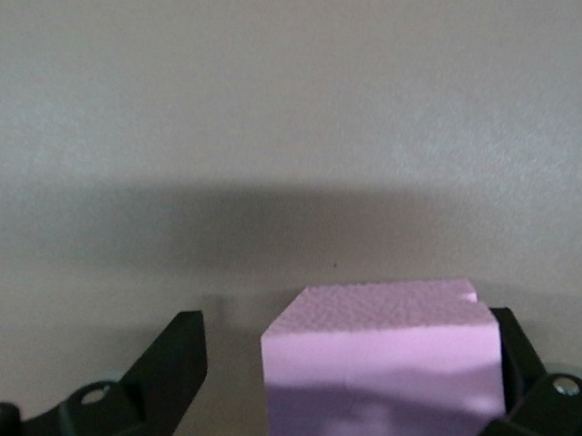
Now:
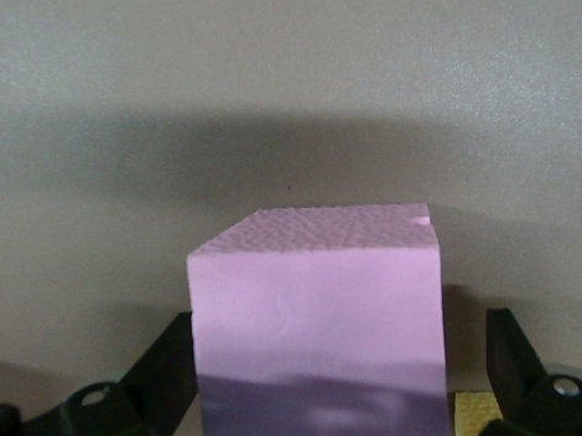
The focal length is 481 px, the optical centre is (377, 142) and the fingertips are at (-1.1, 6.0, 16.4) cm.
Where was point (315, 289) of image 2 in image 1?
[383, 366]
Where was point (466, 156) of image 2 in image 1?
[502, 232]
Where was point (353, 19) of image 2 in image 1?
[393, 106]
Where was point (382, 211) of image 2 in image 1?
[427, 287]
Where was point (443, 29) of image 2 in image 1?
[476, 114]
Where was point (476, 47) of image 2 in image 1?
[507, 131]
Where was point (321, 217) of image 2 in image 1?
[371, 294]
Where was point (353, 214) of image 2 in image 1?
[401, 291]
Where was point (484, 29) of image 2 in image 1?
[514, 114]
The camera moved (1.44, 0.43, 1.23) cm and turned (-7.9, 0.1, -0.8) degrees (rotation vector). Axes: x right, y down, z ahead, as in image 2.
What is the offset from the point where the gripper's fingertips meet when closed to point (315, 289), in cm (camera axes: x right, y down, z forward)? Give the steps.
In image 1: (383, 366)
Lens distortion: small
Without the rotation = (383, 366) rotated by (7.9, -0.1, 0.8) degrees = (379, 290)
Shift in x = 379 - 315 = 64 px
Pixels from centre = 379 - 377 = 2 px
Depth = (focal length × move right - pixels from centre × move ahead) / shift = (481 × 1.44 - 2 × 1.23) / 64 = (692.64 - 2.46) / 64 = 690.18 / 64 = 10.8 cm
Right of the camera = (x - centre x) × depth / focal length = (315 - 377) × 10.8 / 481 = -1.4 cm
Down from the camera = (y - centre y) × depth / focal length = (289 - 142) × 10.8 / 481 = 3.3 cm
Offset = (right, down, depth) - fingertips = (-1.4, 3.3, 10.8) - (-1.1, 6.0, 16.4) = (-0.3, -2.7, -5.6) cm
Would closing now pinch that exact spot? no
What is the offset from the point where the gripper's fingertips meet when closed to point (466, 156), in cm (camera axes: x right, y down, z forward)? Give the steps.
In image 1: (502, 232)
Lens distortion: small
Without the rotation = (502, 232) rotated by (7.9, -0.1, 0.8) degrees = (498, 166)
Shift in x = 498 - 466 = 32 px
Pixels from centre = 498 - 377 = 121 px
Depth = (focal length × move right - pixels from centre × move ahead) / shift = (481 × 1.44 - 121 × 1.23) / 32 = (692.64 - 148.83) / 32 = 543.81 / 32 = 17.0 cm
Right of the camera = (x - centre x) × depth / focal length = (466 - 377) × 17.0 / 481 = 3.1 cm
Down from the camera = (y - centre y) × depth / focal length = (156 - 142) × 17.0 / 481 = 0.5 cm
Offset = (right, down, depth) - fingertips = (3.1, 0.5, 17.0) - (-1.1, 6.0, 16.4) = (4.2, -5.5, 0.6) cm
Would closing now pinch that exact spot? no
